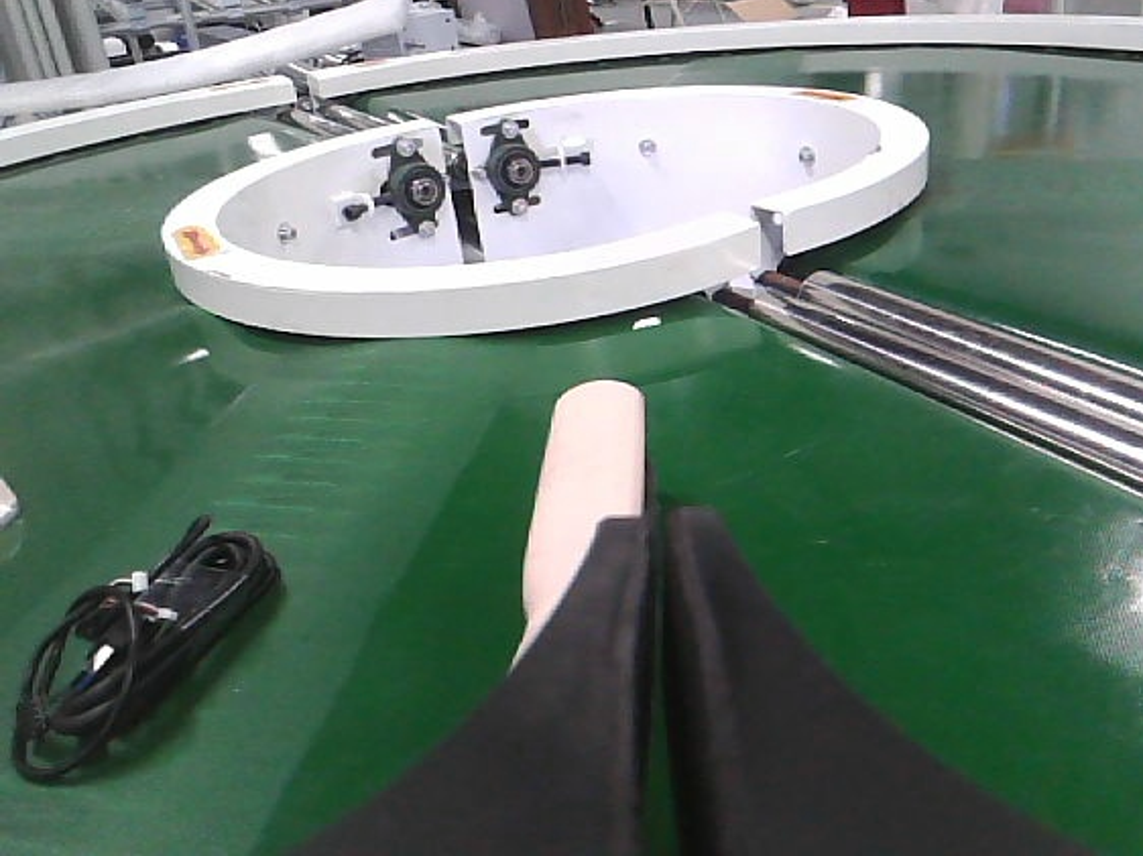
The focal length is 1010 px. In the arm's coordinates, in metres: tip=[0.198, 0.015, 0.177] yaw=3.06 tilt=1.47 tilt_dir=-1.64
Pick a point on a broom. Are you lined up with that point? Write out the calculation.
Broom: pixel (586, 472)
Where the gripper would land if lowered straight down: below the picture
Offset right in the picture ≈ -0.032 m
Offset up in the picture ≈ 0.208 m
Picture right, in the arm's axes = (cos(yaw), sin(yaw)) = (cos(3.06), sin(3.06)) = (-0.997, 0.082)
Picture up, in the arm's axes = (-sin(yaw), cos(yaw)) = (-0.082, -0.997)
Move = offset right × picture right + offset up × picture up = -0.032 × (-0.997, 0.082) + 0.208 × (-0.082, -0.997) = (0.015, -0.210) m
Goal = tip + move = (0.198, 0.015) + (0.015, -0.210) = (0.213, -0.195) m
Distance to move = √(0.015² + (-0.210)²) = 0.211 m
Lined up (within 0.02 m)? 0.211 ≥ 0.02, so no
